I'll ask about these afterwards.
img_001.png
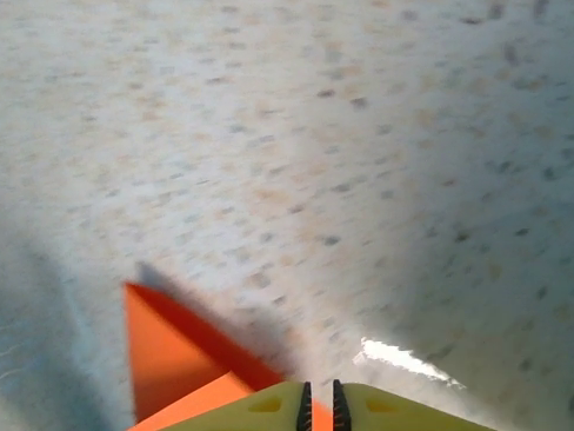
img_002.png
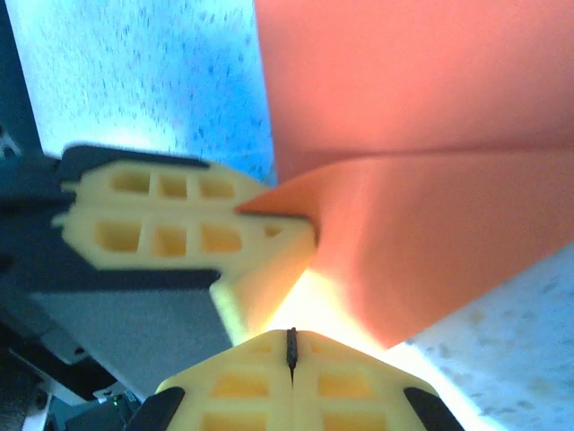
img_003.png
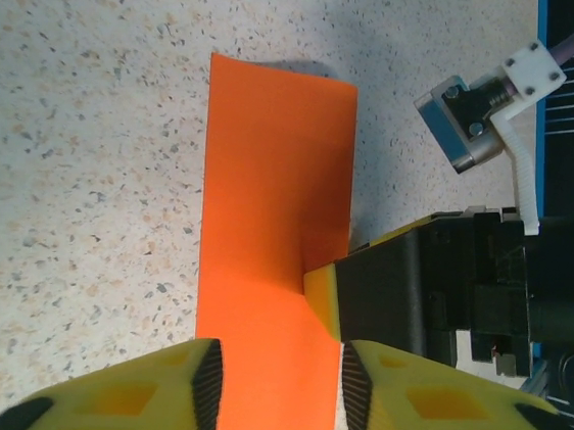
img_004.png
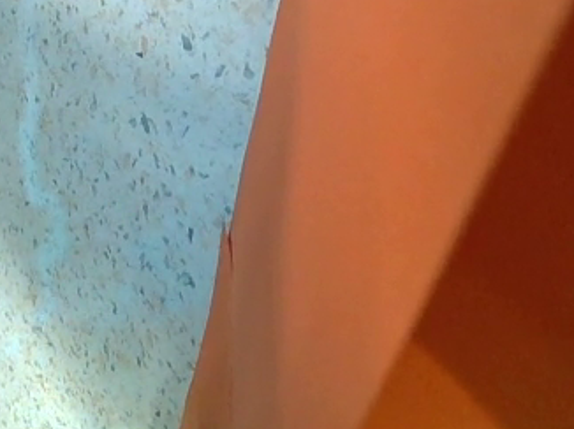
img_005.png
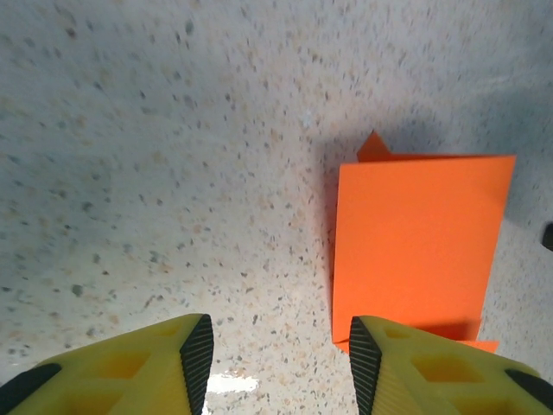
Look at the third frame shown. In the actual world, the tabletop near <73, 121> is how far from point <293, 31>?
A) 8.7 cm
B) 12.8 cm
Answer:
B)
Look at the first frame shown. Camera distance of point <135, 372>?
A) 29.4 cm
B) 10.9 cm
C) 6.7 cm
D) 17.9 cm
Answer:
D)
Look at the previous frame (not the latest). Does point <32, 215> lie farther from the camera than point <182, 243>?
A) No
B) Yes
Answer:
B)
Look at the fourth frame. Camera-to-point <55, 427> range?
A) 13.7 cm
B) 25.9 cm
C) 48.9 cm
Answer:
B)
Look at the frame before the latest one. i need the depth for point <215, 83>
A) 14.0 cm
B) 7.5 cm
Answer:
A)
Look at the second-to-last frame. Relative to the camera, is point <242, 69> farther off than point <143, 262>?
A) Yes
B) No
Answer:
B)
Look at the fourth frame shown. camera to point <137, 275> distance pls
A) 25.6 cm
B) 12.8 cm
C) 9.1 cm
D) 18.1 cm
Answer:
D)
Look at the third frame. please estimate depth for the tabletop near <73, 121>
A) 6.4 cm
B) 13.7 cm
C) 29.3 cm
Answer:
B)
